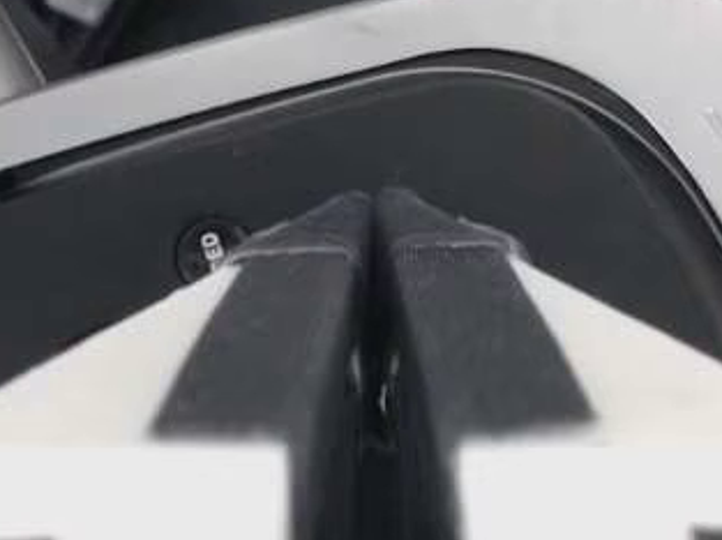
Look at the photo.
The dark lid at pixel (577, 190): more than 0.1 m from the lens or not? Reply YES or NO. YES
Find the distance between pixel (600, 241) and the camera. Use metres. The camera is 0.161 m from pixel (600, 241).
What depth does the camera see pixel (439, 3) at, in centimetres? Maybe 16.7 cm.
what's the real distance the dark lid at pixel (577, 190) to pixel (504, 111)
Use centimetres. My estimate is 1.2 cm.
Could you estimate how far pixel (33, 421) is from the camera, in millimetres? That's 74 mm.
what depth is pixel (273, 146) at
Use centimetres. Roughly 16.1 cm.
